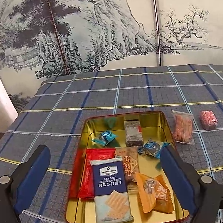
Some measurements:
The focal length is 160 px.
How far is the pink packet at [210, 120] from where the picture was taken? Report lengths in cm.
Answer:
30.9
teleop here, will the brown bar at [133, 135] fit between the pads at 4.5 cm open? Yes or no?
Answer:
yes
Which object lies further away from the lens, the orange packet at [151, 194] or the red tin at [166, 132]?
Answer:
red tin
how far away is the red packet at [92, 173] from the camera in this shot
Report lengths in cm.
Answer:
26.9
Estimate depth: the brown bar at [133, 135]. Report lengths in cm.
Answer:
31.8
